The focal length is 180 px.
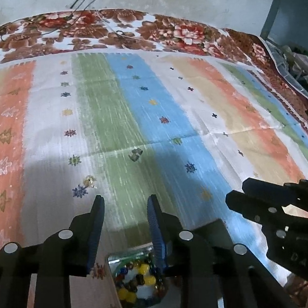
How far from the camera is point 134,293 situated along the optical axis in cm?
17.3

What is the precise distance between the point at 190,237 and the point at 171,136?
29.2 cm

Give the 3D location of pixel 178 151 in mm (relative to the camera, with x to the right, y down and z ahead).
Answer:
(46, -5, 341)

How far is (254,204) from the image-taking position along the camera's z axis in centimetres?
12.8

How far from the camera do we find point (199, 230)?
0.194 meters

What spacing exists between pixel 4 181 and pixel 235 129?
1.671 feet

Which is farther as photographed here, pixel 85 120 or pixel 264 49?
pixel 264 49

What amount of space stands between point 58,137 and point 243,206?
0.302 m

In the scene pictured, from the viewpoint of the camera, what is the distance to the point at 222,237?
195 mm

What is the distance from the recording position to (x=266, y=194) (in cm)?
15.1

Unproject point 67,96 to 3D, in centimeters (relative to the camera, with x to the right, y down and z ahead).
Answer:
(-19.1, -13.1, 36.4)

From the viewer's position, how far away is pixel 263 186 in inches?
6.09

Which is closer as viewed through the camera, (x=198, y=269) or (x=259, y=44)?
(x=198, y=269)

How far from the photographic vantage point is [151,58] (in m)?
0.584

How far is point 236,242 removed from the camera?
0.826 ft

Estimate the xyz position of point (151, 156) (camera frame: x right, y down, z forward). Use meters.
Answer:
(-0.004, 0.003, 0.321)

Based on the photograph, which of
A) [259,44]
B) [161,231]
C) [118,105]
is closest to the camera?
[161,231]

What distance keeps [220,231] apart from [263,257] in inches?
5.79

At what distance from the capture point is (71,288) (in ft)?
0.526

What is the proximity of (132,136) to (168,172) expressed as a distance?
0.095 meters

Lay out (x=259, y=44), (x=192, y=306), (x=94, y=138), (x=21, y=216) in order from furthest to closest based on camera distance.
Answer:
(x=259, y=44)
(x=94, y=138)
(x=21, y=216)
(x=192, y=306)

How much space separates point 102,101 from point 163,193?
0.240 metres

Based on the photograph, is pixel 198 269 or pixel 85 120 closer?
pixel 198 269
